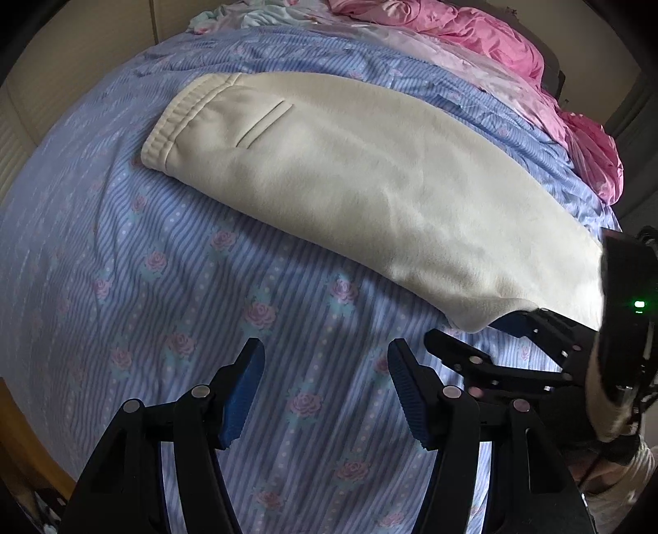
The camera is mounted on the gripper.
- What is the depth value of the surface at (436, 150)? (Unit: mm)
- ~232mm
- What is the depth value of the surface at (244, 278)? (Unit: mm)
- ~182mm
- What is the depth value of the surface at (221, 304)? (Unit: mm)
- ~175mm
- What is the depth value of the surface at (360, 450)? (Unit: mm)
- ~155mm
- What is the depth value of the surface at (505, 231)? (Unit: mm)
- ~226mm
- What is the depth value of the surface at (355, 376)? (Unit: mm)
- ~172mm
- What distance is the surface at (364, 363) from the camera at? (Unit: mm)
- ~176mm
